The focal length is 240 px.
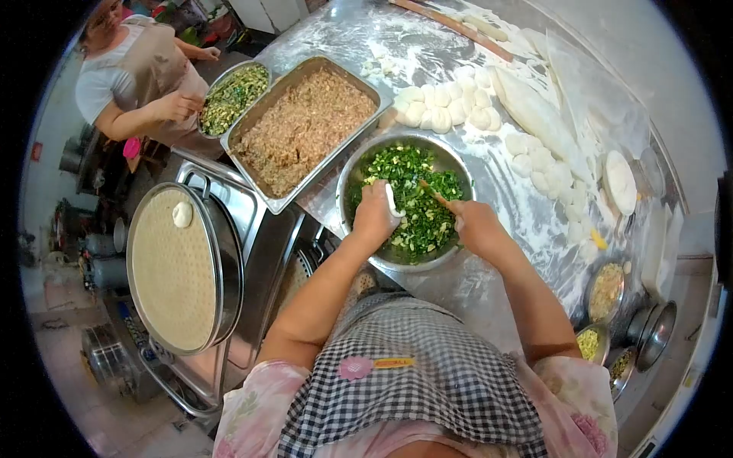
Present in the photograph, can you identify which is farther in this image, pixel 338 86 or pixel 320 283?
pixel 338 86

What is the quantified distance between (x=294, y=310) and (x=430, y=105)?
49.6 cm

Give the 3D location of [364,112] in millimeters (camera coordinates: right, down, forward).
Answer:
(-23, -244, 443)

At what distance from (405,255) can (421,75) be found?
0.461 m

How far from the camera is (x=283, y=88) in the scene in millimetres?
455

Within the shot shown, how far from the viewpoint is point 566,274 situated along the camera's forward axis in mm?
461

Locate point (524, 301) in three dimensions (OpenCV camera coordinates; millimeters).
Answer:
(202, 96, 262)

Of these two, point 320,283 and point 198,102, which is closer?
point 320,283

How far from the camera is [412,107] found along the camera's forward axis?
0.475 metres

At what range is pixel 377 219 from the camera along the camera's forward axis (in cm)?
38.7

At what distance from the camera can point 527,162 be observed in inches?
18.18

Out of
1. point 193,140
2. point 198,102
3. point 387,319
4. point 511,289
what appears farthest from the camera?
point 193,140

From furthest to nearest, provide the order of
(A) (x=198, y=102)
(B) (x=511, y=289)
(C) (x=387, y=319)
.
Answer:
(A) (x=198, y=102), (C) (x=387, y=319), (B) (x=511, y=289)

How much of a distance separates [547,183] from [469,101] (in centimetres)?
28.0

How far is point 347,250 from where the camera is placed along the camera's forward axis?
1.171 feet

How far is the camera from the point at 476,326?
1.531ft

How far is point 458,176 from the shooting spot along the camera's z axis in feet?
1.453

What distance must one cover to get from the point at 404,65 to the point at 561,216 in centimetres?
57.2

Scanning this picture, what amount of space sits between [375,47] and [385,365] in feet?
2.381

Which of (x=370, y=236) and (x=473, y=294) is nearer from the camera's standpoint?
(x=370, y=236)

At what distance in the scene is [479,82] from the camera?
0.483 meters

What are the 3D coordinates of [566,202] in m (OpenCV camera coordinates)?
(0.499, -0.073, 0.461)

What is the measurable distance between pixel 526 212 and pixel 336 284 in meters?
0.459
